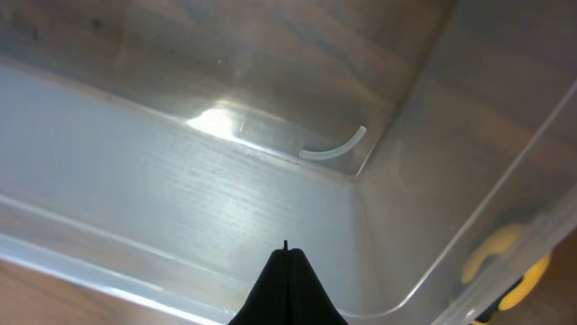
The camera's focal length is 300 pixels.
lens-to-spot at (x=134, y=20) distance ... 6.0 inches
depth to the spot at (x=503, y=75) ... 5.8 inches
more distant of the spot at (x=306, y=158) / the spot at (x=30, y=305) ... the spot at (x=30, y=305)
distance from camera to the spot at (x=151, y=65) ... 6.4 inches
distance the spot at (x=124, y=48) to the spot at (x=30, y=305) ... 10.2 inches
3D dist the spot at (x=151, y=65) to the spot at (x=306, y=158) ... 3.9 inches
the spot at (x=134, y=20) distance from the spot at (x=482, y=29) ... 6.7 inches
